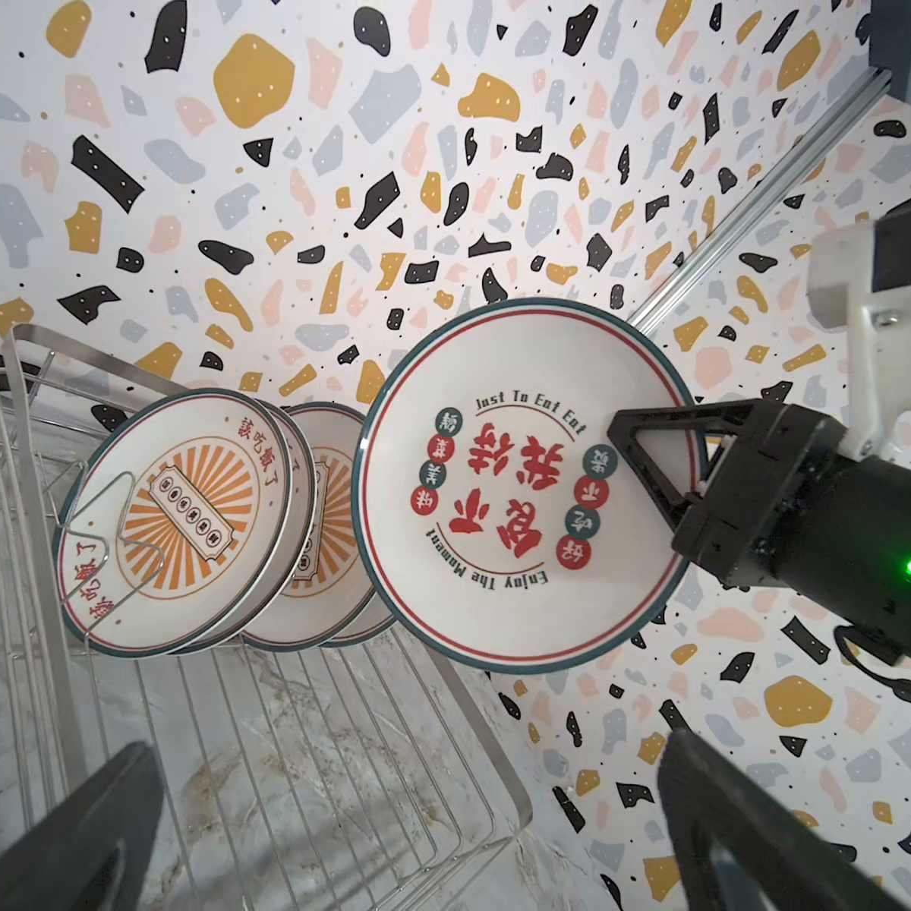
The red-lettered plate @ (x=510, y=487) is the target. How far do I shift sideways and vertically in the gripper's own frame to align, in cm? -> right: 5.9 cm, down: 5.4 cm
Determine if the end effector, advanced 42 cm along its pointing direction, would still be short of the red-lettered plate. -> no
